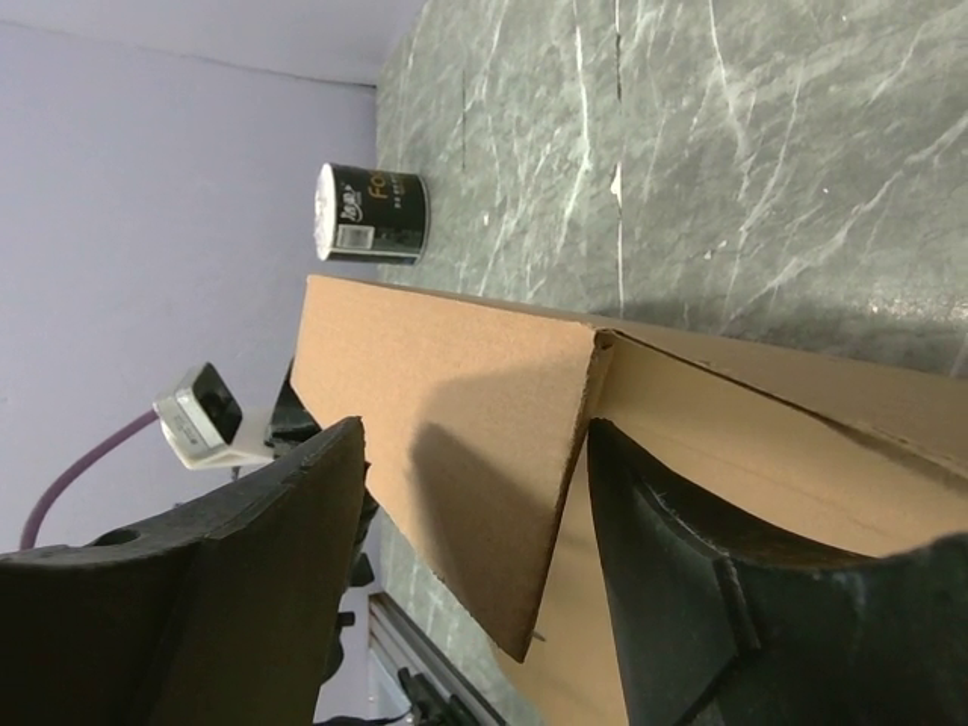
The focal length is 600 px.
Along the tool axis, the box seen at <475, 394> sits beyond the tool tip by 1.4cm.
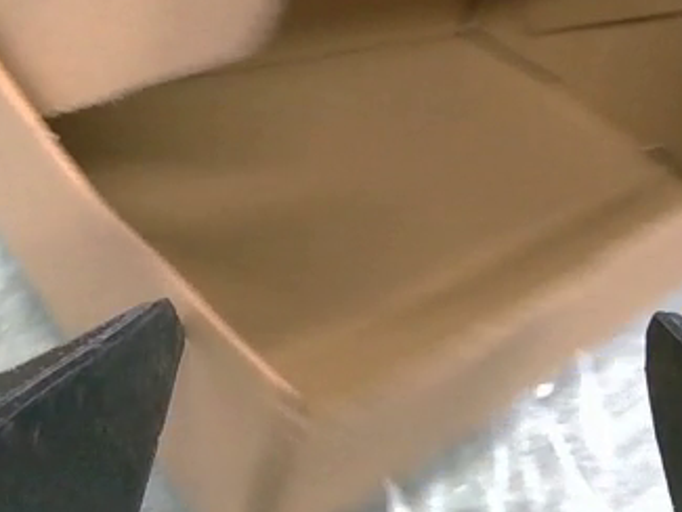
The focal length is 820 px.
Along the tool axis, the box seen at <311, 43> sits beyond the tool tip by 20.3cm.
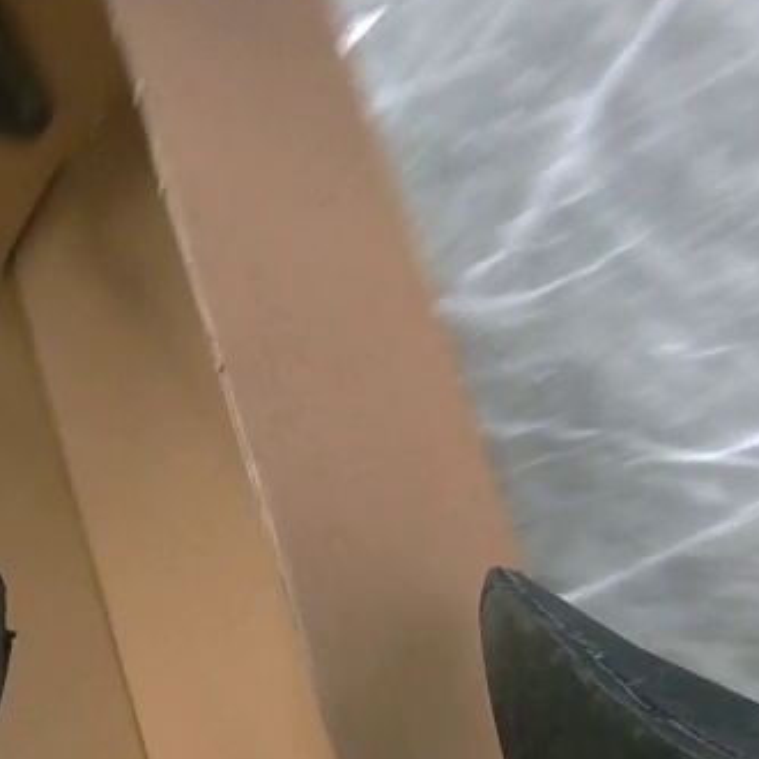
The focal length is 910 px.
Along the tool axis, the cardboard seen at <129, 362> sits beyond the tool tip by 12.7cm.
